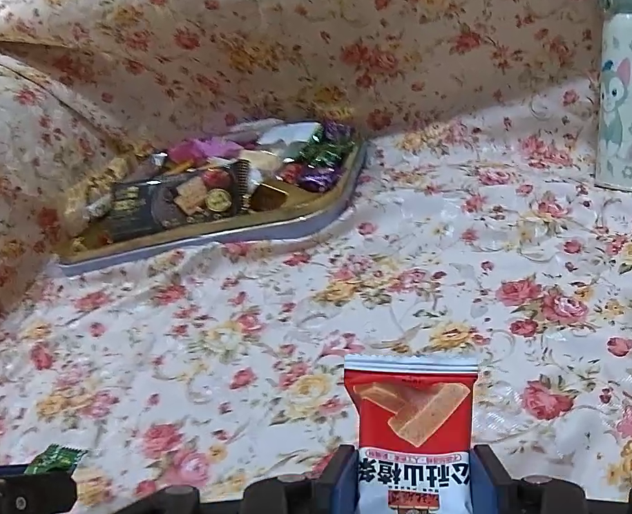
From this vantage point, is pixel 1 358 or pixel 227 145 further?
pixel 227 145

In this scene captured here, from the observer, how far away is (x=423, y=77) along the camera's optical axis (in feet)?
1.606

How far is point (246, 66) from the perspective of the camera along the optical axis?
519 mm

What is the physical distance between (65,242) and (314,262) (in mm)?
286

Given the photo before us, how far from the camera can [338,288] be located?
1.158ft

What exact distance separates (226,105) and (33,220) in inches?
10.04

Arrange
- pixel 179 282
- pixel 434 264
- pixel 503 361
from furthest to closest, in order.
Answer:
pixel 179 282
pixel 434 264
pixel 503 361

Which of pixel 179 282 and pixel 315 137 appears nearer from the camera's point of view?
pixel 179 282

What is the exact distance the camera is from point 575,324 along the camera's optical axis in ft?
0.872

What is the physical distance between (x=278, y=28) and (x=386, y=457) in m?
0.441

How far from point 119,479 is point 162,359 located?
3.81 inches

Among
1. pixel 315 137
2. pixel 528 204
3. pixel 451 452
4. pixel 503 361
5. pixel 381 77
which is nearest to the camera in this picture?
pixel 451 452

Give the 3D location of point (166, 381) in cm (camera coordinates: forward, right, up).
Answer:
(32.2, -10.0, -7.7)

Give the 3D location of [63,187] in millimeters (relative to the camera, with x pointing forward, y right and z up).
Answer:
(551, -298, 88)

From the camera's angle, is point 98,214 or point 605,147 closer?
point 605,147

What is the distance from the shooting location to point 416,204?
15.93 inches

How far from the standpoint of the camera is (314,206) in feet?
1.304

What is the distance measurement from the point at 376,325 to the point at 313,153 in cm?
20.7

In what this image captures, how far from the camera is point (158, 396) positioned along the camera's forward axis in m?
0.310

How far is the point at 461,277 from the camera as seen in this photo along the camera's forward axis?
32.8cm

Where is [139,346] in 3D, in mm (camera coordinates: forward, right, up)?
(363, -132, -61)

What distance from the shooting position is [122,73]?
558 millimetres

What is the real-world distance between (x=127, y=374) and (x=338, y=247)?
0.595ft
